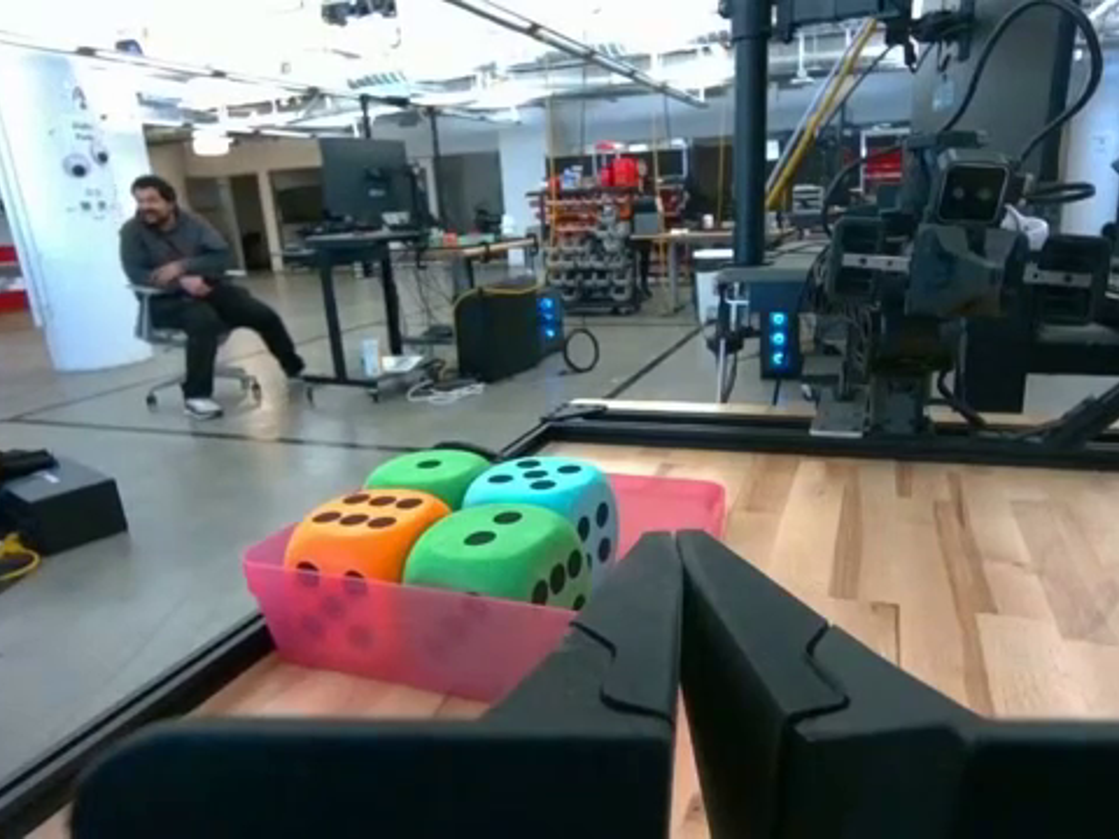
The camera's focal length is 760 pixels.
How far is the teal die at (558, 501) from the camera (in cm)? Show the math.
Actual size ~ 9.5 cm
Opposite edges: (492, 467), (618, 533)
Size in the image = sqrt((618 - 492)**2 + (533 - 467)**2) = 142 px
Depth = focal length * actual size / size in the image = 760 * 9.5 / 142 = 50.8 cm
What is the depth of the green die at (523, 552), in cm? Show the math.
Actual size ~ 9.0 cm
Opposite edges: (423, 538), (584, 562)
Size in the image = sqrt((584 - 423)**2 + (562 - 538)**2) = 163 px
Depth = focal length * actual size / size in the image = 760 * 9.0 / 163 = 42.0 cm
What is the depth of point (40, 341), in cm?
605.8
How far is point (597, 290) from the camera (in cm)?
580.8
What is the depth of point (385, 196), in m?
4.147
